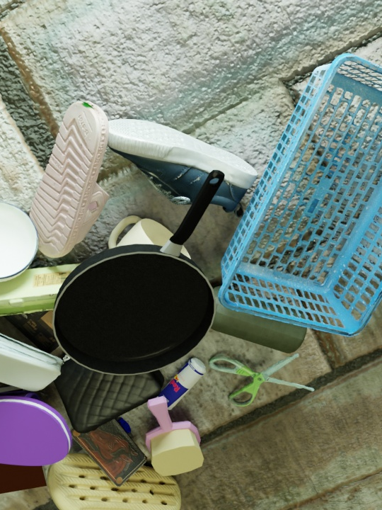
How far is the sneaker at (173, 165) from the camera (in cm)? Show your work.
Edges: (109, 121), (255, 181)
Actual size parallel to the image plane ≈ 21.7 cm
Size in pixels = √((255 - 109)² + (181 - 121)²) = 158 px
Focal length ≈ 650 px
Depth = focal length × actual size / size in pixels = 650 × 21.7 / 158 = 89.3 cm
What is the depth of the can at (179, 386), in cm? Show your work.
Edges: (204, 363), (167, 405)
Actual size parallel to the image plane ≈ 9.1 cm
Size in pixels = √((204 - 167)² + (405 - 363)²) = 56 px
Depth = focal length × actual size / size in pixels = 650 × 9.1 / 56 = 105.6 cm
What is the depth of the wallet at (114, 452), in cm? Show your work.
Edges: (73, 431), (121, 485)
Actual size parallel to the image plane ≈ 12.0 cm
Size in pixels = √((121 - 73)² + (485 - 431)²) = 72 px
Depth = focal length × actual size / size in pixels = 650 × 12.0 / 72 = 108.3 cm
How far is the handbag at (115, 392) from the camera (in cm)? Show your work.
Edges: (54, 385), (163, 385)
Actual size parallel to the image plane ≈ 17.5 cm
Size in pixels = 163 - 54 = 109 px
Depth = focal length × actual size / size in pixels = 650 × 17.5 / 109 = 104.4 cm
